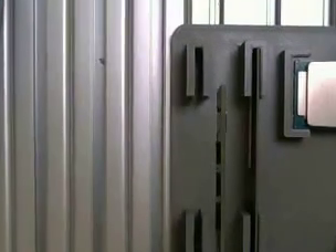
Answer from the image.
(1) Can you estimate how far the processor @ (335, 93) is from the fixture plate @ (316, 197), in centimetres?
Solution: 7.1cm
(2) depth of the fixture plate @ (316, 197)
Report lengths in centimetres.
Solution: 29.2cm
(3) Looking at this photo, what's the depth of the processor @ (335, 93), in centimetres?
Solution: 27.9cm
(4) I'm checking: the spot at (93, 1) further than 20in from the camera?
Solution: no
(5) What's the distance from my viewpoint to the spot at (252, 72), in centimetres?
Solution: 27.7cm
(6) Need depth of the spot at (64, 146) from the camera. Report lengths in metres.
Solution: 0.300m
